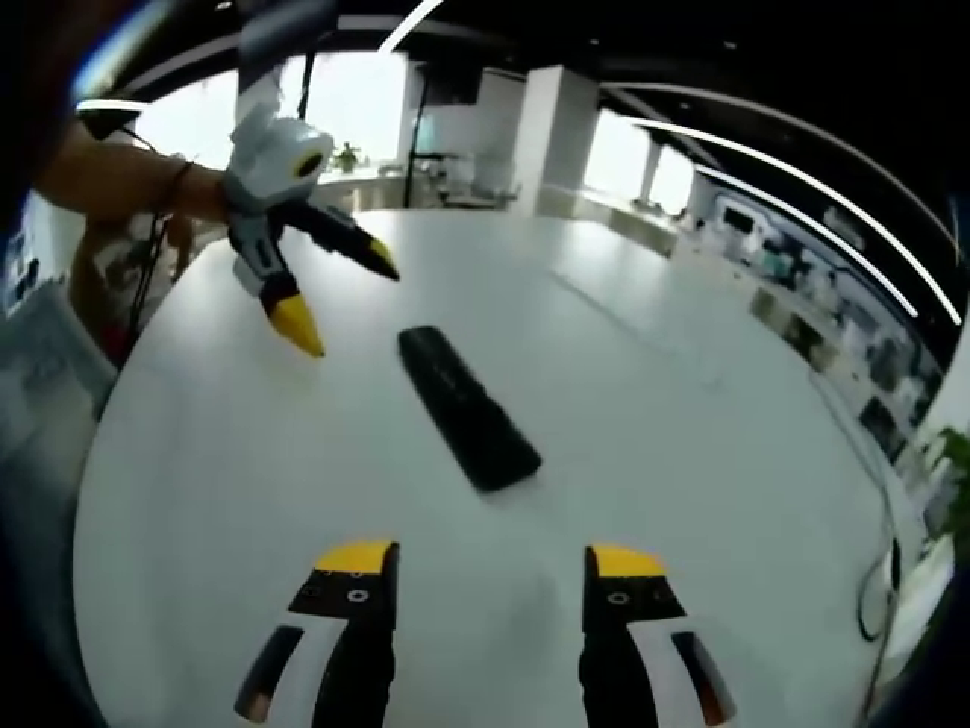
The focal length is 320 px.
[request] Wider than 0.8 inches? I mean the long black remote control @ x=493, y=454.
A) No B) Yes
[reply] B)
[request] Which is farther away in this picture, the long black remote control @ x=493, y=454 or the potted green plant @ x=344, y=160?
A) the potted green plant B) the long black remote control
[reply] A)
